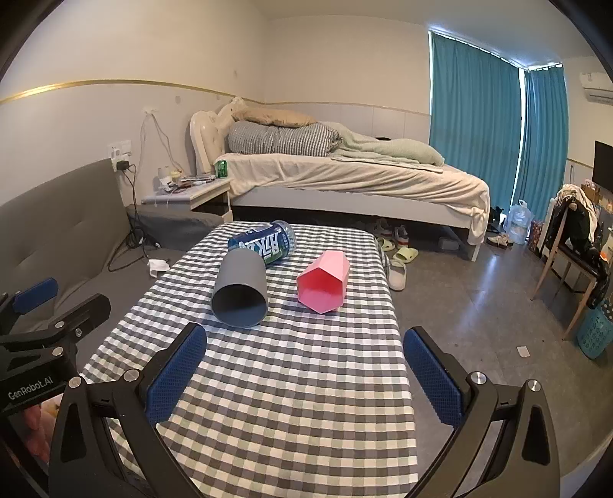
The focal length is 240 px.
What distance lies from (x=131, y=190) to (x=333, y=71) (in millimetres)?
2652

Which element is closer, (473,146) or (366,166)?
(366,166)

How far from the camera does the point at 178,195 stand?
1.077 meters

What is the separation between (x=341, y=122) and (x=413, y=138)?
93.5cm

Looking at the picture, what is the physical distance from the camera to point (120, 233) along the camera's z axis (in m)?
0.837

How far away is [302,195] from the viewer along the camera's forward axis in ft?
4.917

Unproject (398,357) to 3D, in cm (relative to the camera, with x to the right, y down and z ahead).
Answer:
(10.9, 11.8, 24.5)

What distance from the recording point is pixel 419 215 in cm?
141.5

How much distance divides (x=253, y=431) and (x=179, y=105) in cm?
179.5

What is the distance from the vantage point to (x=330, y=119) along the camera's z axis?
2.551 meters

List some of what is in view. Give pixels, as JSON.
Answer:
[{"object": "chair", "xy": [579, 262]}]

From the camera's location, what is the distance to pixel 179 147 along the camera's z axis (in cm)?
132.7

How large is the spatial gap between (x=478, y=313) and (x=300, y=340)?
3.936 ft

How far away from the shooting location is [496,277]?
1.293m

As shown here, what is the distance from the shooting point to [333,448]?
0.155m

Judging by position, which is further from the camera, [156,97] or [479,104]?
[479,104]

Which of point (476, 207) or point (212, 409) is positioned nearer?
point (212, 409)

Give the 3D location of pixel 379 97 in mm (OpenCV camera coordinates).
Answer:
(912, -1967, 2323)
